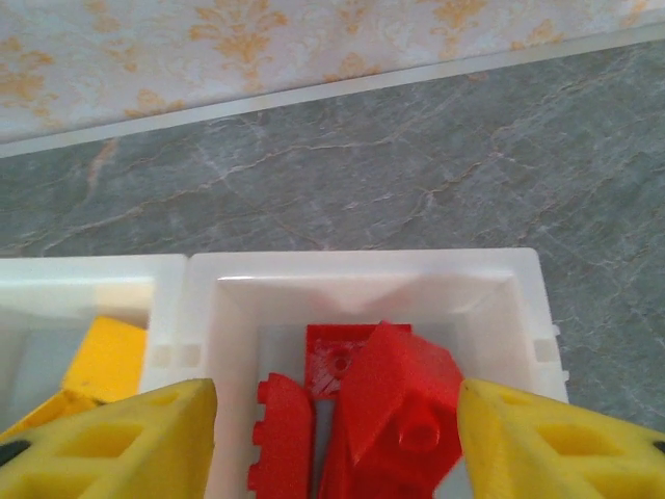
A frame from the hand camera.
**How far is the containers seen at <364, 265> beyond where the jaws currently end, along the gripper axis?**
Still 53 mm.

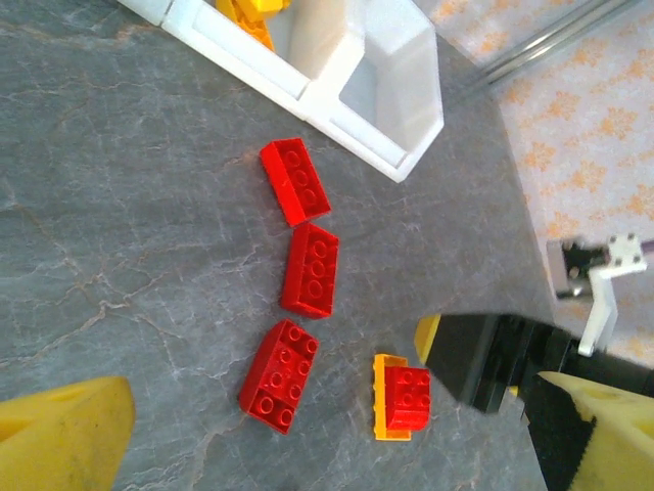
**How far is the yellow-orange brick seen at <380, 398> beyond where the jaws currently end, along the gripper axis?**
Still 162 mm.

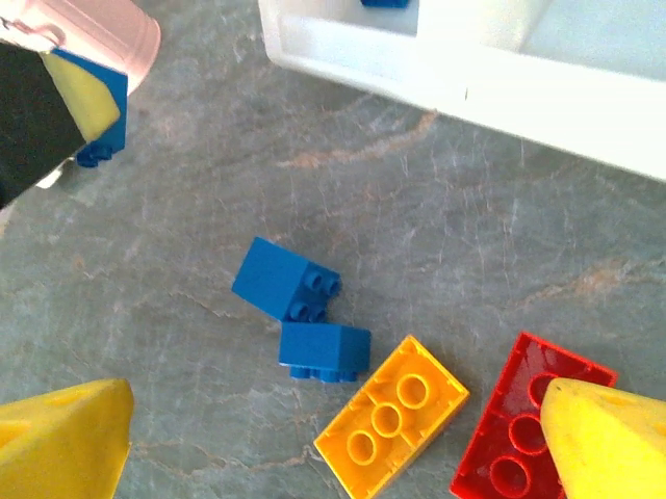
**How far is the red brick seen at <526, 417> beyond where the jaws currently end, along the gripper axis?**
Still 32 mm.

